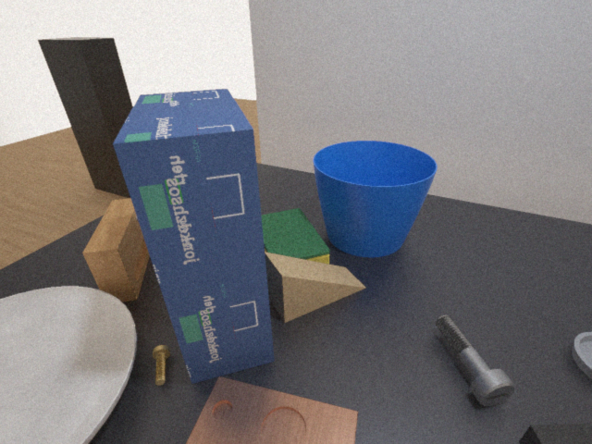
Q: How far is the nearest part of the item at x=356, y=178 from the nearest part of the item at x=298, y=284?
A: 1.1 inches
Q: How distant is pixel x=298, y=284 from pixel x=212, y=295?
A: 4.1 inches
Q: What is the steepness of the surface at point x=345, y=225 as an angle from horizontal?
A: 78°
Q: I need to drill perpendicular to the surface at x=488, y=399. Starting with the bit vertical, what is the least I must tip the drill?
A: 89°
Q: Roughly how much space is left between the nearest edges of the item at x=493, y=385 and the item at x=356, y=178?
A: 4.6 inches
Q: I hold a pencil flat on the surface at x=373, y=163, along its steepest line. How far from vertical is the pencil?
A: 10°
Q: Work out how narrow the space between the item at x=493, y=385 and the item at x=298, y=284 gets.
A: 3.4 inches
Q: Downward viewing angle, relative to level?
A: 32°
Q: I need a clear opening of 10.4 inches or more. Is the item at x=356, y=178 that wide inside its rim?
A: no
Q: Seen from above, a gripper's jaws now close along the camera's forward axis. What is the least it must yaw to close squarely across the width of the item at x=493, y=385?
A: 78°
